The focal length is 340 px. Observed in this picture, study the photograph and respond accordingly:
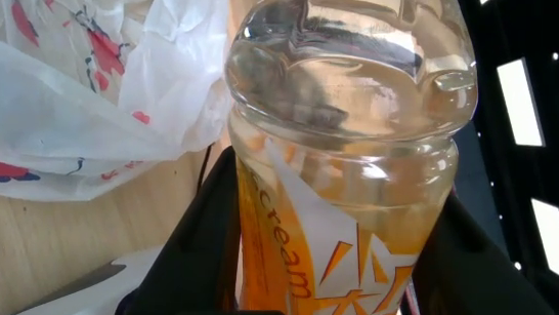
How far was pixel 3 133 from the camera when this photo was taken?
14.5 centimetres

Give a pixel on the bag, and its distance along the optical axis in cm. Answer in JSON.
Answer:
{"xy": [68, 94], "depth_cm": 16.4}

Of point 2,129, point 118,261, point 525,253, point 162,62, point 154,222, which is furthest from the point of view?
point 525,253

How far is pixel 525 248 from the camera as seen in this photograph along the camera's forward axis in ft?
10.992

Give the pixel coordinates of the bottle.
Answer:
(343,176)

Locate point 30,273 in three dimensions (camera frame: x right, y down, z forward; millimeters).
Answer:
(-118, 55, 164)

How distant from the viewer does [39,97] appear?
15.3 centimetres

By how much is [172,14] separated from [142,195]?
0.182m

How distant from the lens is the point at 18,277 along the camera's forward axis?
0.159 meters

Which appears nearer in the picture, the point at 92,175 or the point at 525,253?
the point at 92,175

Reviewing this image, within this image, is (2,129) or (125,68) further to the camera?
(125,68)

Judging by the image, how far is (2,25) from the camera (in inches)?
7.78

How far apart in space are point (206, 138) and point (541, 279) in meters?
4.145

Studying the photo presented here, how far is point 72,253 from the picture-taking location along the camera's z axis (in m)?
0.190

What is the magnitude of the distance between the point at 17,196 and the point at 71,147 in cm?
3.1

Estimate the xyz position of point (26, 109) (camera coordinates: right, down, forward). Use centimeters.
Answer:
(-10.8, -2.1, 15.0)

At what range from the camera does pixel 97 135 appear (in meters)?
0.185

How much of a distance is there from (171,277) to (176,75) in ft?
0.909

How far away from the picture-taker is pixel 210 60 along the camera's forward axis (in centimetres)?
35.3
